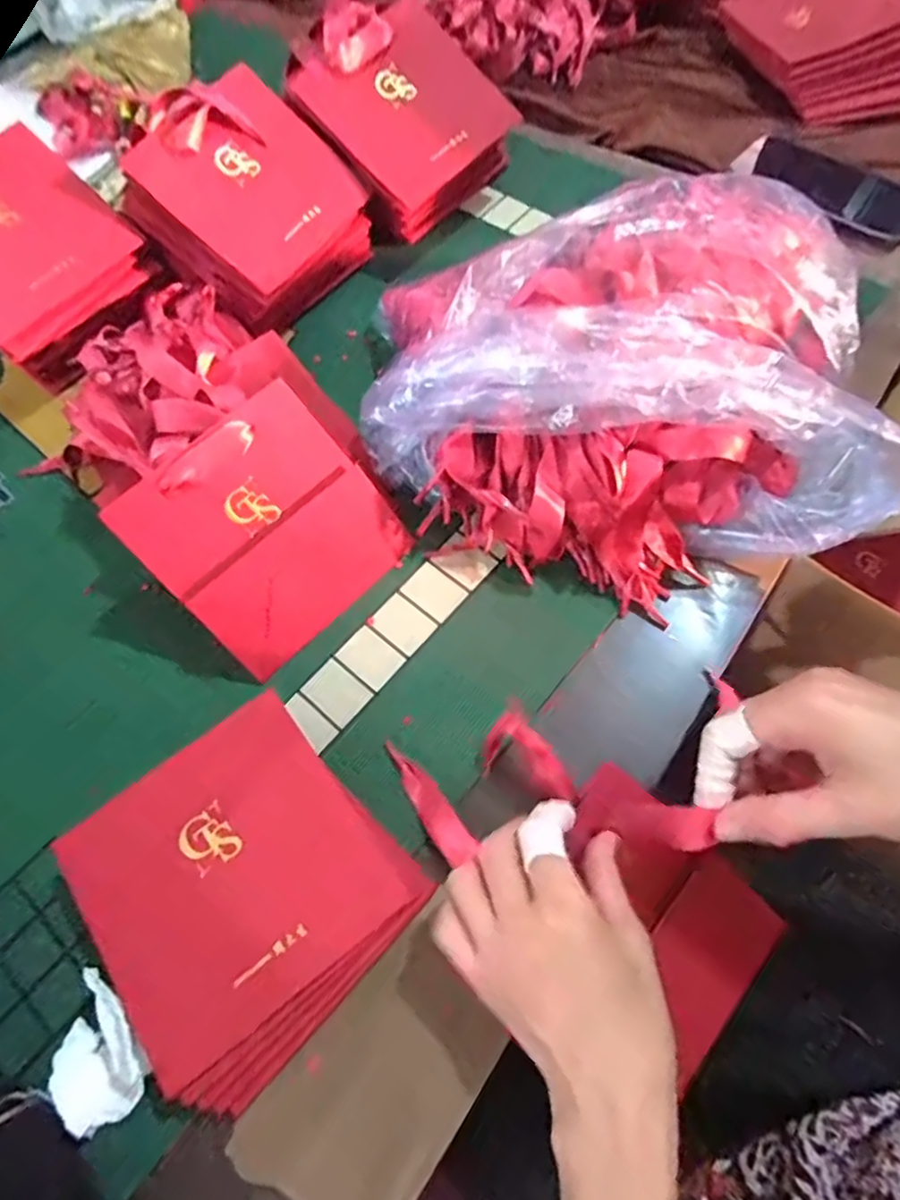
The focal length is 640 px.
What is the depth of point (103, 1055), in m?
0.303
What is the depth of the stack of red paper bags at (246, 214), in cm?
51.1
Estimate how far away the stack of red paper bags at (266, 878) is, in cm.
34.2
